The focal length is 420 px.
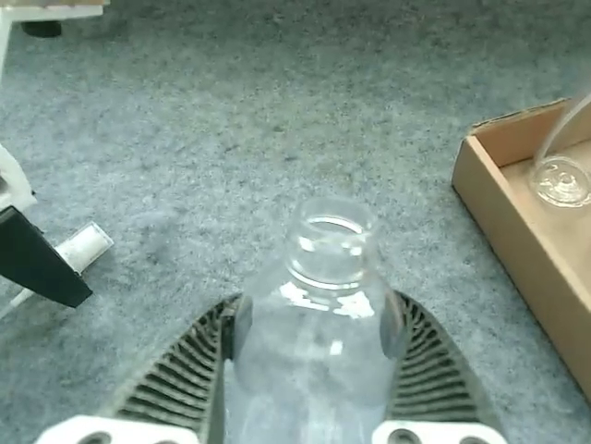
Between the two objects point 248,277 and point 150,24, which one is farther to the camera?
point 150,24

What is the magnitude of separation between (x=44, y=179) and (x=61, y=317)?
0.102m

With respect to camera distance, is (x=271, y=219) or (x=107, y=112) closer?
(x=271, y=219)

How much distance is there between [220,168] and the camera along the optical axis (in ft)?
0.886

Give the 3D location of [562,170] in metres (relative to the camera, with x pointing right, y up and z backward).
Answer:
(0.152, 0.031, -0.248)

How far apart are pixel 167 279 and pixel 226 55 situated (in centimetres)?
18.8

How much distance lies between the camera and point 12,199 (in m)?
0.167

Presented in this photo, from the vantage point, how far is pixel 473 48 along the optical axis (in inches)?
12.17

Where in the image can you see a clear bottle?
(325, 241)

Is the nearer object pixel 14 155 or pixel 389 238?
pixel 389 238

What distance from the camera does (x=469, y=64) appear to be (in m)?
0.301

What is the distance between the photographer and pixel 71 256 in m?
0.242

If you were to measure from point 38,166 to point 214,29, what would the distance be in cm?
17.3

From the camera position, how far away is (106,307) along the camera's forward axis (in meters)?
0.227

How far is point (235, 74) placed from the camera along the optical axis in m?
0.315

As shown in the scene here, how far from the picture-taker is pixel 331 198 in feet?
0.825

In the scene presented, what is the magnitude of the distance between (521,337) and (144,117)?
0.895 ft

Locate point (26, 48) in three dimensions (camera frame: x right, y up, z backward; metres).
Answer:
(-0.237, 0.147, -0.350)
